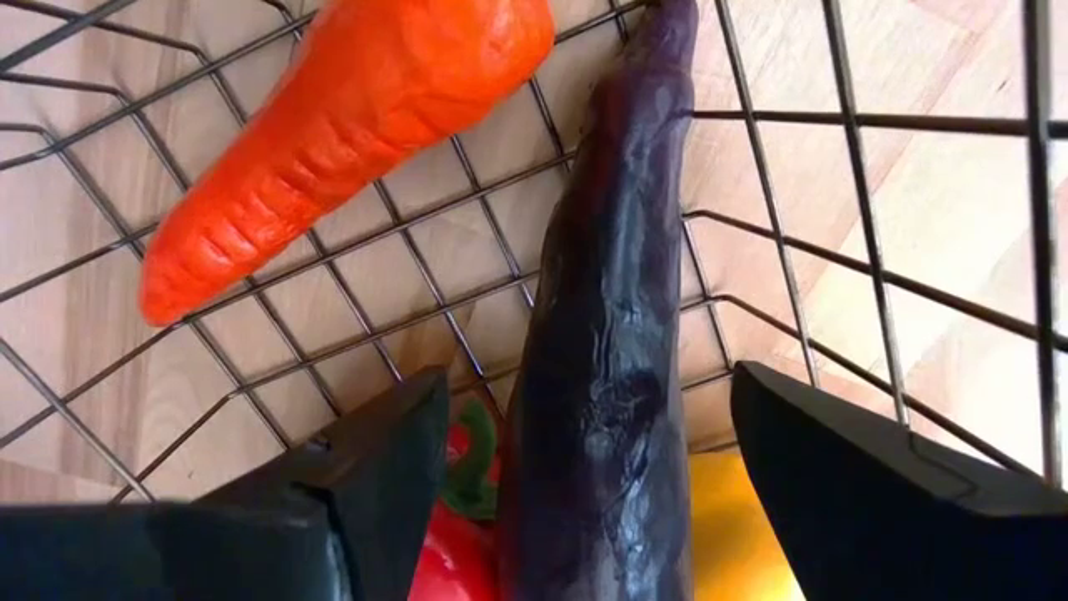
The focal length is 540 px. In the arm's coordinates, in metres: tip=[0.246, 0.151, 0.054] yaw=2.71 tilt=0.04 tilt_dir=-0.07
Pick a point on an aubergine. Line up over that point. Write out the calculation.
Aubergine: at (609, 334)
Spot straight below the gripper: (586, 387)
Error right in the picture ~ 0.004 m
Error up in the picture ~ 0.010 m
Picture right, in the arm's axes = (cos(yaw), sin(yaw)) = (cos(2.71), sin(2.71)) = (-0.908, 0.418)
Picture up, in the arm's axes = (-sin(yaw), cos(yaw)) = (-0.418, -0.908)
Move = error right * picture right + error up * picture up = 0.004 * (-0.908, 0.418) + 0.010 * (-0.418, -0.908) = (-0.008, -0.007) m
Goal = tip + move = (0.246, 0.151) + (-0.008, -0.007) = (0.238, 0.144) m
Distance to move = sqrt((-0.008)**2 + (-0.007)**2) = 0.011 m
Lined up before moving (within 0.02 m)? 0.011 < 0.02, so yes
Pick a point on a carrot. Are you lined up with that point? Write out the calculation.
Carrot: at (349, 124)
Spot straight below the gripper: (586, 387)
Error right in the picture ~ -0.051 m
Error up in the picture ~ 0.050 m
Picture right, in the arm's axes = (cos(yaw), sin(yaw)) = (cos(2.71), sin(2.71)) = (-0.908, 0.418)
Picture up, in the arm's axes = (-sin(yaw), cos(yaw)) = (-0.418, -0.908)
Move = error right * picture right + error up * picture up = -0.051 * (-0.908, 0.418) + 0.050 * (-0.418, -0.908) = (0.025, -0.067) m
Goal = tip + move = (0.246, 0.151) + (0.025, -0.067) = (0.271, 0.084) m
Distance to move = sqrt(0.025**2 + (-0.067)**2) = 0.072 m
Lined up (within 0.02 m)? 0.072 >= 0.02, so no
